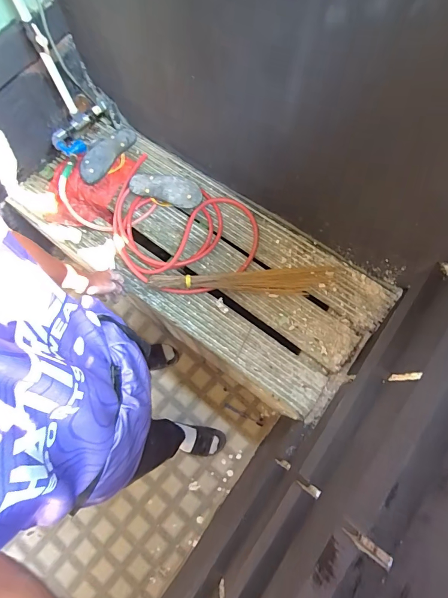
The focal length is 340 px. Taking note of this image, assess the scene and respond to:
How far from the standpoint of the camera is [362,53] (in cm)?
56.3

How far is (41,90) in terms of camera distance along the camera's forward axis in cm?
98.8

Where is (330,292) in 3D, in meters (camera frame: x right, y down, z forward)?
(0.329, -0.019, 1.051)

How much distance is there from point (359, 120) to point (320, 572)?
0.773 m

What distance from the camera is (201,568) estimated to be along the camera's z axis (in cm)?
132.2

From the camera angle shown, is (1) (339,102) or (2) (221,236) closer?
(1) (339,102)

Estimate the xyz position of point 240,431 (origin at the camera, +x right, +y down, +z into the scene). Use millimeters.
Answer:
(71, 569, 1466)

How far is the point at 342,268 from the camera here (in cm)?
106.7

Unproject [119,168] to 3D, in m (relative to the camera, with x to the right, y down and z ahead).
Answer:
(-0.358, -0.446, 1.170)

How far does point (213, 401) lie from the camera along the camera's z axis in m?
1.508

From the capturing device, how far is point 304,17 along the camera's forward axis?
0.567 meters

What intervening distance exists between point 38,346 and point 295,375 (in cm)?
80.3

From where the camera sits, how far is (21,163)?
1147 millimetres

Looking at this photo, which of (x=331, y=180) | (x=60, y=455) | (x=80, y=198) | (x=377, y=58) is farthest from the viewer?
(x=80, y=198)

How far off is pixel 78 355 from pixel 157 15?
0.742 metres

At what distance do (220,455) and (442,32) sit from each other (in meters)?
1.456

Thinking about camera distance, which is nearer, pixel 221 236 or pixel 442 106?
pixel 442 106

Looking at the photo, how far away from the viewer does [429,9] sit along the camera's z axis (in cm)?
46.1

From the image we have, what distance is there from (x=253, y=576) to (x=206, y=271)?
76.4 cm

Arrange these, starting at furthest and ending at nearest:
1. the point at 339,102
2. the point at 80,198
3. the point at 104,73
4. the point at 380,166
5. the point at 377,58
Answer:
the point at 80,198, the point at 104,73, the point at 380,166, the point at 339,102, the point at 377,58

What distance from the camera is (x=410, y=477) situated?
45.3cm

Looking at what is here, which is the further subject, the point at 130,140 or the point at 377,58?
the point at 130,140

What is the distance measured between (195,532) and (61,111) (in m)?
1.613
